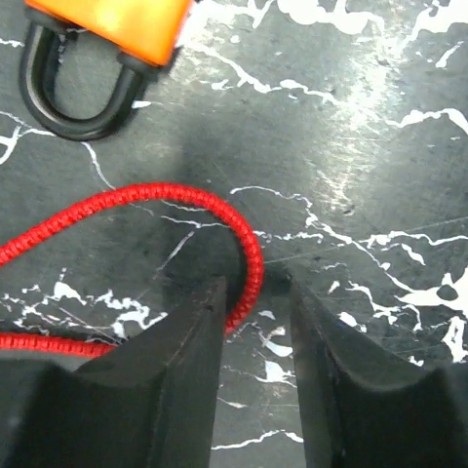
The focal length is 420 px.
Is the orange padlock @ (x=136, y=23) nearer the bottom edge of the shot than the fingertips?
no

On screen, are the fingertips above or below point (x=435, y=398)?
above

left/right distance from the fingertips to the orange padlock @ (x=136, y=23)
left: 3.1 centimeters

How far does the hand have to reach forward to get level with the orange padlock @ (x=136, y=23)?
approximately 3.2 centimeters

